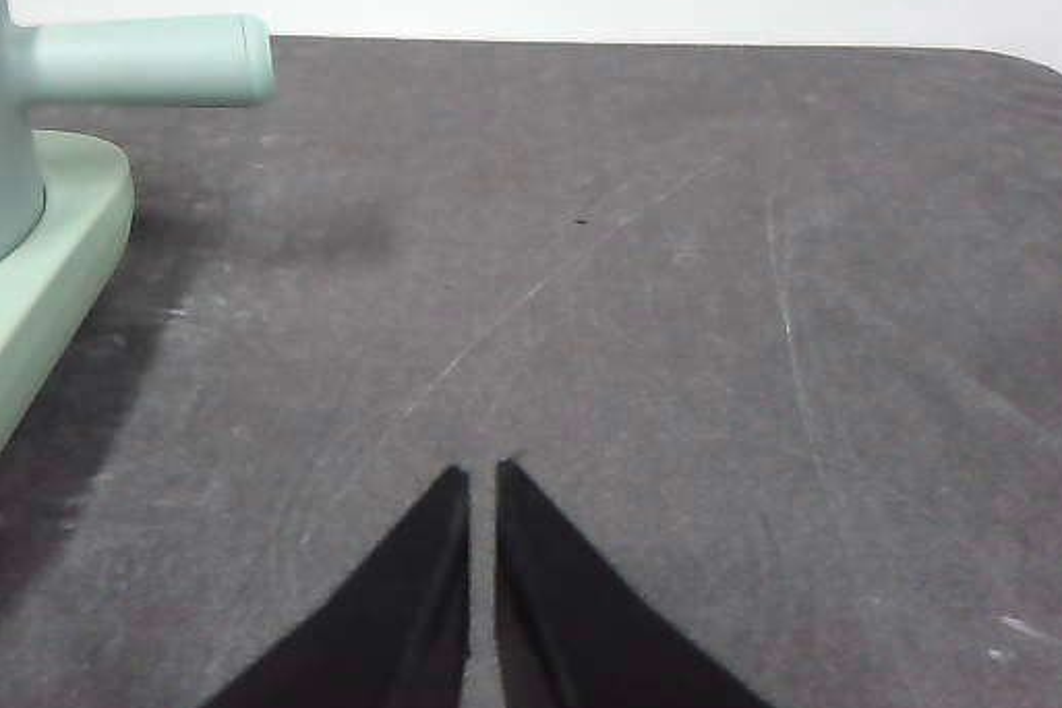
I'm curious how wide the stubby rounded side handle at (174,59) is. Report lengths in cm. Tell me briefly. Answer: Best guess: 3 centimetres.
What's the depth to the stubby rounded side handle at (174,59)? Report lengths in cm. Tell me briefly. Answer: Roughly 31 centimetres from the viewpoint.
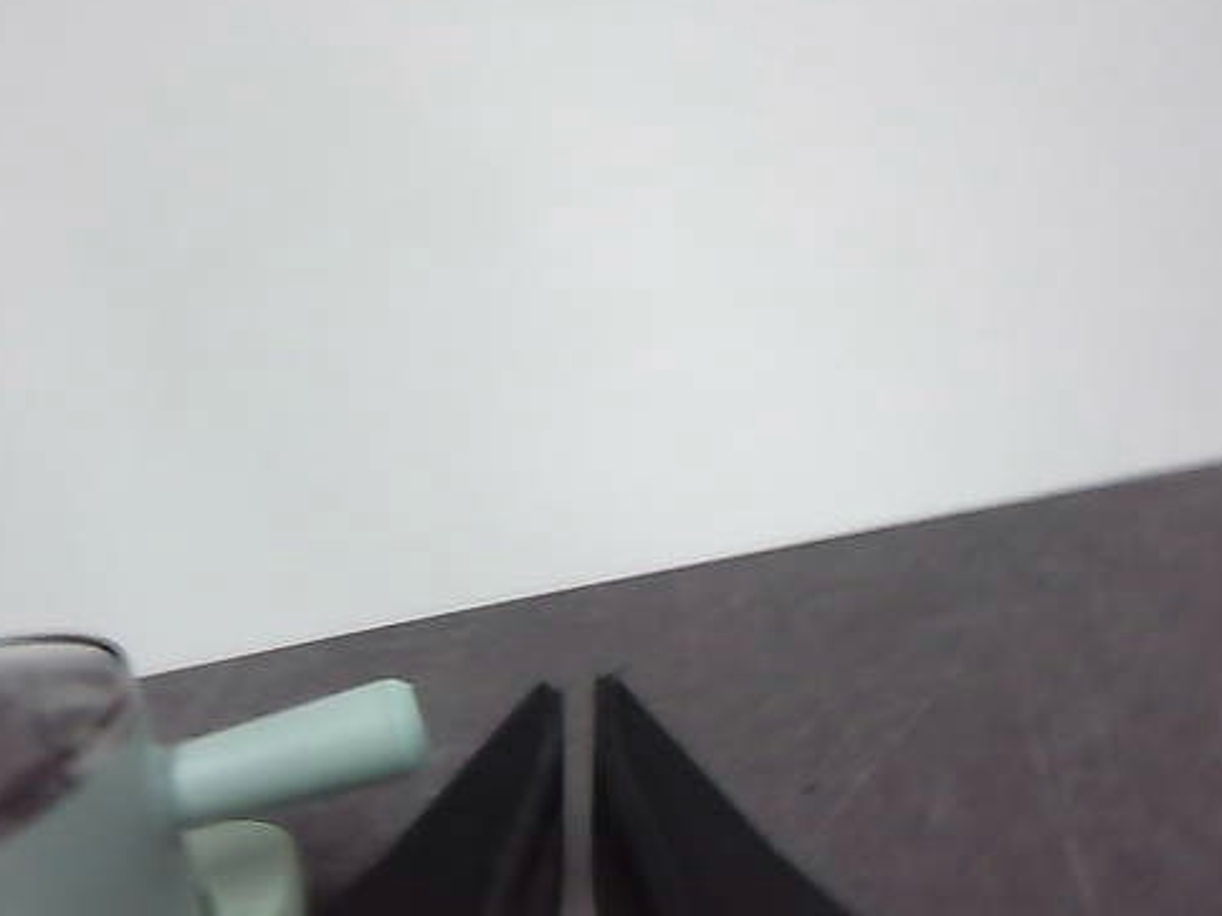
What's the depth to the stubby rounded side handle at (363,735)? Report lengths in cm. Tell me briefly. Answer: Roughly 36 centimetres from the viewpoint.
